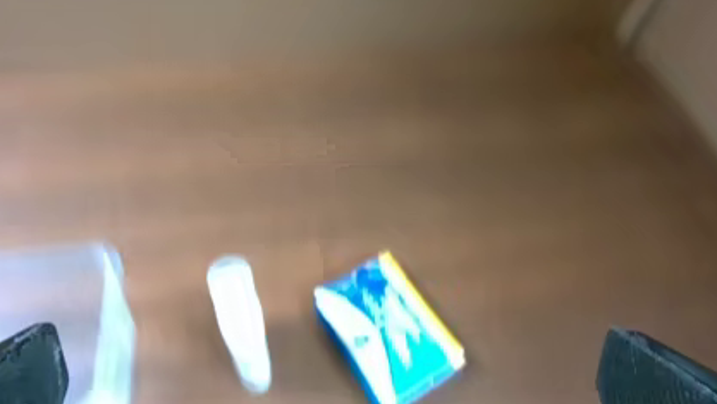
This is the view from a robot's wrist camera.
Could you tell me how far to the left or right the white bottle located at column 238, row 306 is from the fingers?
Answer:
left: 3.0 inches
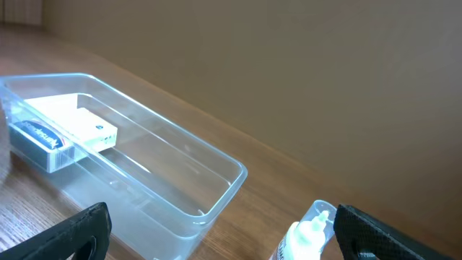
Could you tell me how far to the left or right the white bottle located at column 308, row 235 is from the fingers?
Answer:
right: 3.0 inches
